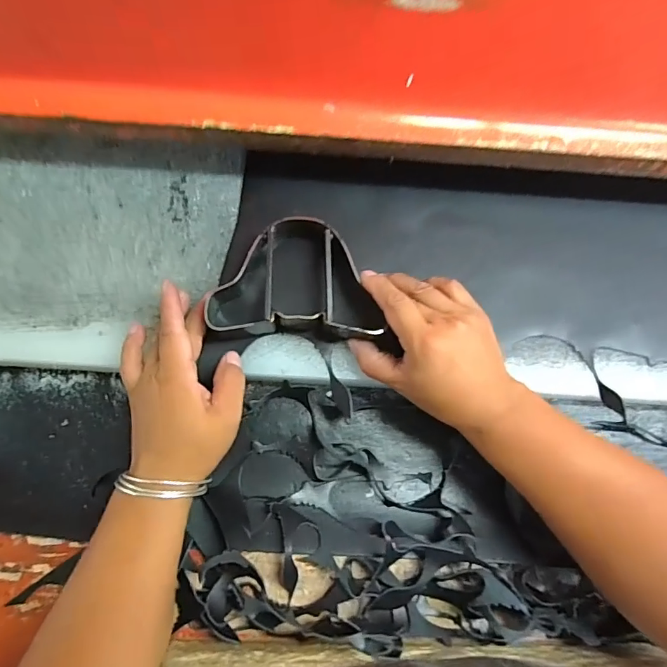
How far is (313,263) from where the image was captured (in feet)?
1.338

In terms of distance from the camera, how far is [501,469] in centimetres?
33.2

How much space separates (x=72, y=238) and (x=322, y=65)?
24.3 cm

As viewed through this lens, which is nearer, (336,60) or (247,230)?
(336,60)

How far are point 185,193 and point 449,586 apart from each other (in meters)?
0.396

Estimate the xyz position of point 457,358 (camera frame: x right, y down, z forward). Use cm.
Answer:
(8.7, 1.8, 32.4)

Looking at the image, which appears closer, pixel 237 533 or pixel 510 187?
pixel 237 533

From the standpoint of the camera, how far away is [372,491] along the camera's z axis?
0.383 metres

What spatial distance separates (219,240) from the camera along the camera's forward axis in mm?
400

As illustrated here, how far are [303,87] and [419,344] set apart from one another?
0.209 metres

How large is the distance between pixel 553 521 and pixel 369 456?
5.77 inches

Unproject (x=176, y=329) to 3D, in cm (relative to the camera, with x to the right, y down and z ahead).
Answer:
(-11.6, -0.2, 34.0)

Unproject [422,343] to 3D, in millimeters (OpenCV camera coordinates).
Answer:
(62, 7, 322)

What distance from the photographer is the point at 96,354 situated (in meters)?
0.369

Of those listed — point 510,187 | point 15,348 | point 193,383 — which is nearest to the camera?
point 193,383

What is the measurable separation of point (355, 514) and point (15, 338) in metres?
0.312

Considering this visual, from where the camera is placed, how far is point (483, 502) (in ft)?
1.271

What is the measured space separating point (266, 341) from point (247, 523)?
14.6cm

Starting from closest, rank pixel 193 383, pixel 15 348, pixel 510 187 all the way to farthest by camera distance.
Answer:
1. pixel 193 383
2. pixel 15 348
3. pixel 510 187

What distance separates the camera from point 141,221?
39.6 centimetres

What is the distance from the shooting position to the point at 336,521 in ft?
1.215

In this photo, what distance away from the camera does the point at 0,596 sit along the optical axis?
1.089 feet
